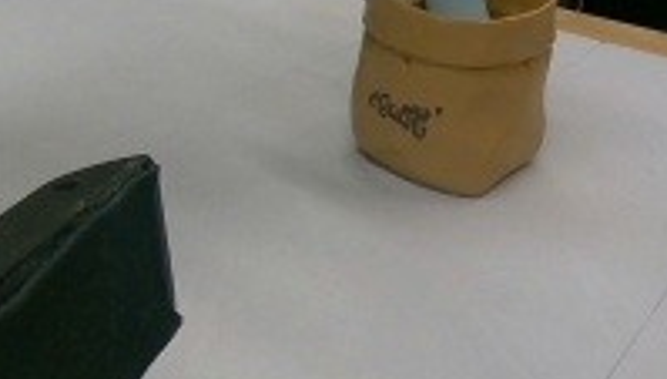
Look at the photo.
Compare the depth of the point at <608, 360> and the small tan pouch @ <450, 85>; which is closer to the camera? point at <608, 360>
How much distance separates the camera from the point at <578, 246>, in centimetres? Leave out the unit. 26.3
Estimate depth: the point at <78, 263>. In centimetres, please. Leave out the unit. 7.5
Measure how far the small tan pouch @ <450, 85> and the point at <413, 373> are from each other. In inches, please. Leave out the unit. 4.3
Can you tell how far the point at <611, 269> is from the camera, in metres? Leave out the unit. 0.250
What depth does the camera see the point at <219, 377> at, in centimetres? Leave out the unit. 22.3
